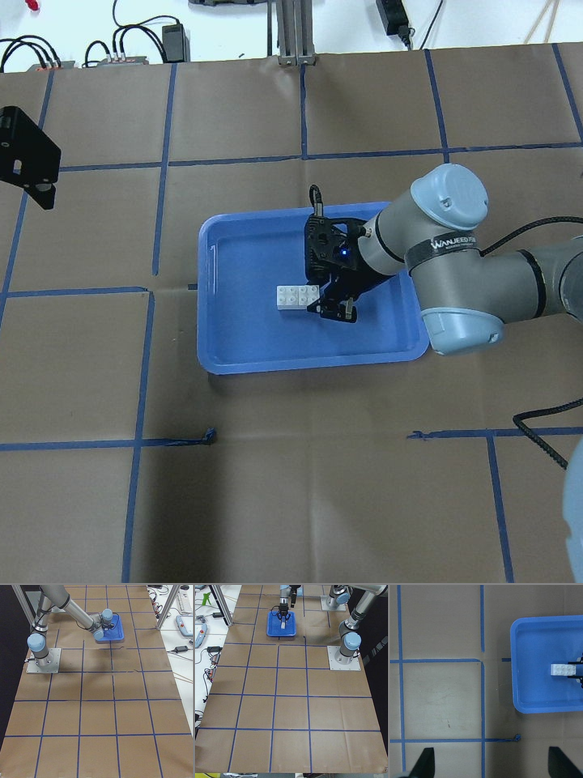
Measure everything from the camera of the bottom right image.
Tell me the sideways distance I'd have to cover to line up with the tray at pixel 515,665. Answer in mm. Leave out the unit. Positive means right.
88
Is the bar at pixel 563,669 within a radius of 700 millimeters around the gripper fingertips?
yes
Looking down the gripper's axis, how far ahead of the tips is the tray at pixel 515,665 in mm? Leave out the unit.
368
wrist view, how much up or down to line the jaws with the tray at pixel 515,665 in mm? Leave out the unit. Use signs: + is up.
63
